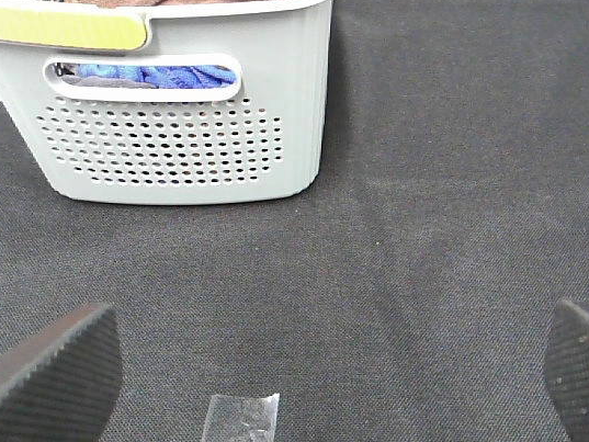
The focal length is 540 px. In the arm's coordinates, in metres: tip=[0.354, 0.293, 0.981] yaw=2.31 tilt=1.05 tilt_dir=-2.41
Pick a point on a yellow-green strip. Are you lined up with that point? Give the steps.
Yellow-green strip: pixel (68, 27)
Where the gripper would land, going straight down: below the picture
Gap right in the picture ≈ -0.134 m
Gap up in the picture ≈ 0.193 m
Picture right, in the arm's axes = (cos(yaw), sin(yaw)) = (cos(2.31), sin(2.31)) = (-0.674, 0.739)
Picture up, in the arm's axes = (-sin(yaw), cos(yaw)) = (-0.739, -0.674)
Move = gap right × picture right + gap up × picture up = -0.134 × (-0.674, 0.739) + 0.193 × (-0.739, -0.674) = (-0.052, -0.229) m
Goal = tip + move = (0.354, 0.293) + (-0.052, -0.229) = (0.302, 0.064) m
Distance to move = √((-0.052)² + (-0.229)²) = 0.235 m
Lined up (within 0.02 m)? 0.235 ≥ 0.02, so no
